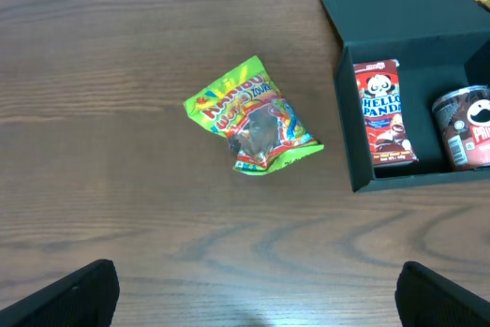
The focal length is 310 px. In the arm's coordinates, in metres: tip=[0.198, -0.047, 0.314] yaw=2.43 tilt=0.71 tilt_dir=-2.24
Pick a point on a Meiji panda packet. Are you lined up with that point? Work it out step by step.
Meiji panda packet: at (378, 82)
Where the gripper would land, going straight down: (263, 255)
Error right in the picture ≈ 0.152 m
Error up in the picture ≈ 0.220 m
Picture right, in the arm's axes = (cos(yaw), sin(yaw)) = (cos(2.43), sin(2.43)) = (-0.757, 0.653)
Picture up, in the arm's axes = (-sin(yaw), cos(yaw)) = (-0.653, -0.757)
Move = error right * picture right + error up * picture up = 0.152 * (-0.757, 0.653) + 0.220 * (-0.653, -0.757) = (-0.259, -0.067) m
New position = tip + move = (0.198, -0.047) + (-0.259, -0.067) = (-0.061, -0.114) m
Length of the move = sqrt((-0.259)^2 + (-0.067)^2) = 0.268 m
Lined up (within 0.02 m)? 0.268 >= 0.02, so no
